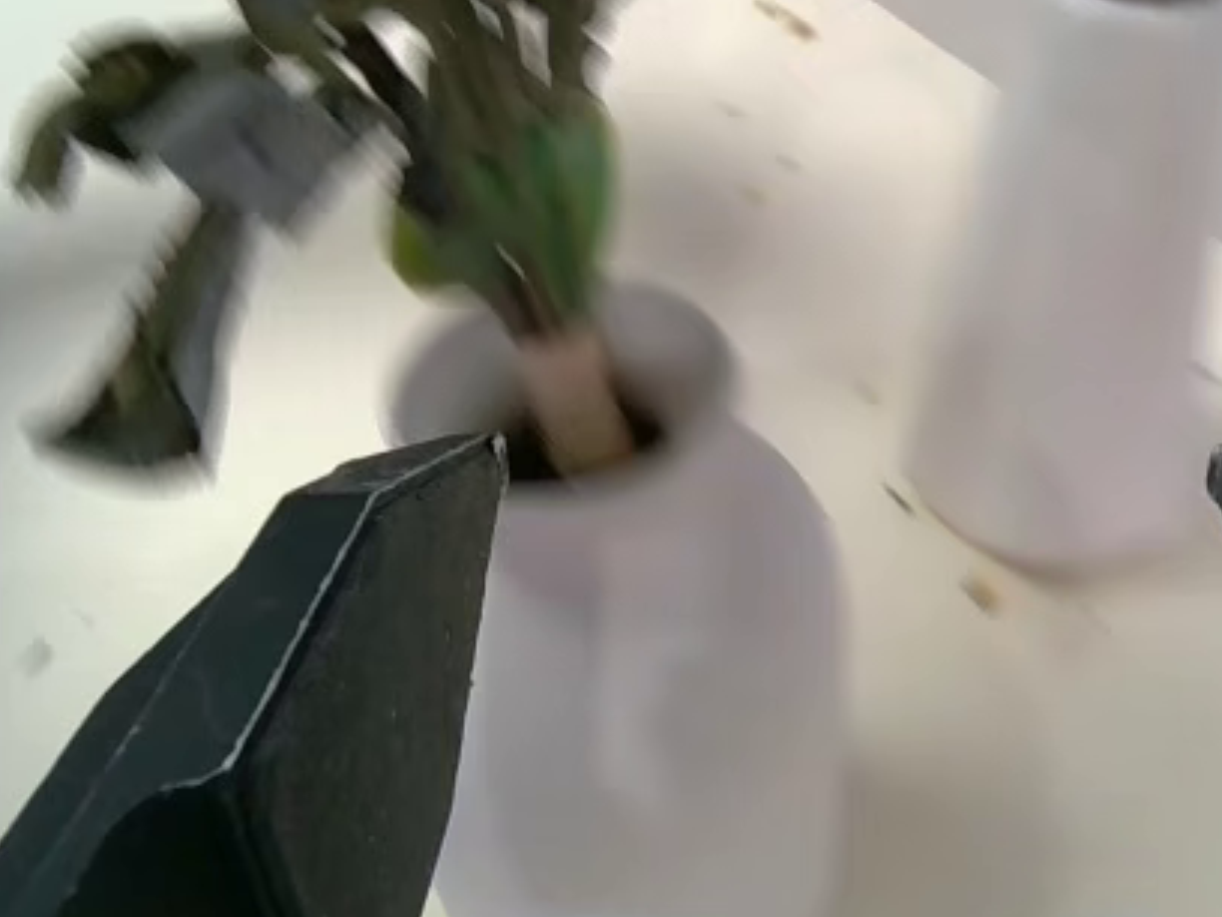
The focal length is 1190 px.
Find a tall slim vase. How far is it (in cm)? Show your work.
Pixel: (1058, 433)
Edge pixels: (954, 258), (1205, 279)
Span in pixels = √((1205 − 954)² + (279 − 258)²) = 252 px
Physical span ≈ 5.9 cm
Distance from the camera = focal length × physical span / span in pixels = 1190 × 5.9 / 252 = 27.9 cm
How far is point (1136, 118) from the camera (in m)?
0.25
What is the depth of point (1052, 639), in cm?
28.1
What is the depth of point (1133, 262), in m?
0.27
